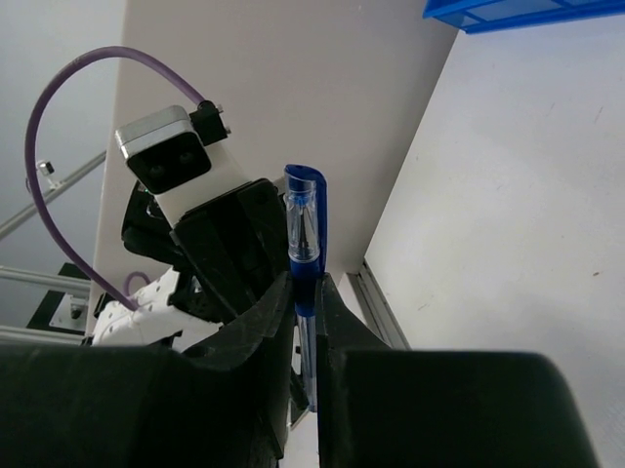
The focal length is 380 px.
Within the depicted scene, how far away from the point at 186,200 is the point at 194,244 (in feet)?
0.104

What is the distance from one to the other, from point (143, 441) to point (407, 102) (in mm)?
789

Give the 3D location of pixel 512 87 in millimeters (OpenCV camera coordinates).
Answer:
(250, -189, 497)

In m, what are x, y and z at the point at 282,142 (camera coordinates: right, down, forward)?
(-0.076, -0.174, 0.754)

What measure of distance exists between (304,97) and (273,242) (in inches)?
22.10

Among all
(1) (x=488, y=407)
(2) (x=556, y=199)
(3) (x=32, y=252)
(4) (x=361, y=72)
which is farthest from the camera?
(3) (x=32, y=252)

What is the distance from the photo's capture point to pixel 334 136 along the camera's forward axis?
76.1 centimetres

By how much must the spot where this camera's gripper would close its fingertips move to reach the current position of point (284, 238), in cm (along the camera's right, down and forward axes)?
(-1.6, -1.5, 7.7)

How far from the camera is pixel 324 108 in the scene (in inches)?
29.01

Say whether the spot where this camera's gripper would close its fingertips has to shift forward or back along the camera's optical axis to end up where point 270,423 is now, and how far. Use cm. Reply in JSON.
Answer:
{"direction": "back", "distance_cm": 8.2}

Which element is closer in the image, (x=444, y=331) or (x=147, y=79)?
(x=444, y=331)

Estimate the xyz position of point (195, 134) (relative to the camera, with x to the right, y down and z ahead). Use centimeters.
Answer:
(-7.1, -5.5, 21.5)

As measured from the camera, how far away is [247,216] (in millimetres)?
225

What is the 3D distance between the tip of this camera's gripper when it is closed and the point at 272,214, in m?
0.086

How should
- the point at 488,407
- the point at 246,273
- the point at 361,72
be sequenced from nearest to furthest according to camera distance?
the point at 488,407 → the point at 246,273 → the point at 361,72

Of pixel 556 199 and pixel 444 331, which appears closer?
pixel 556 199

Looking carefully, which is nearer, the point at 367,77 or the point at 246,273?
the point at 246,273

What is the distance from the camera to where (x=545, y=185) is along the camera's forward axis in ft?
1.341

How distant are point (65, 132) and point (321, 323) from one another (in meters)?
2.416

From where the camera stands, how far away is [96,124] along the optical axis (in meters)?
2.009

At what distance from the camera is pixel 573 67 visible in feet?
1.340

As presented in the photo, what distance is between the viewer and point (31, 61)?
6.147ft

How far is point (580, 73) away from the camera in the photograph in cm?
39.8

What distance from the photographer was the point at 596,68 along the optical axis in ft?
1.251

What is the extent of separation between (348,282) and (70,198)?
2.034 m

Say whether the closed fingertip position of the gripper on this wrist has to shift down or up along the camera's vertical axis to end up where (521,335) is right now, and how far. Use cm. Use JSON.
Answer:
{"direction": "down", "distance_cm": 9.0}
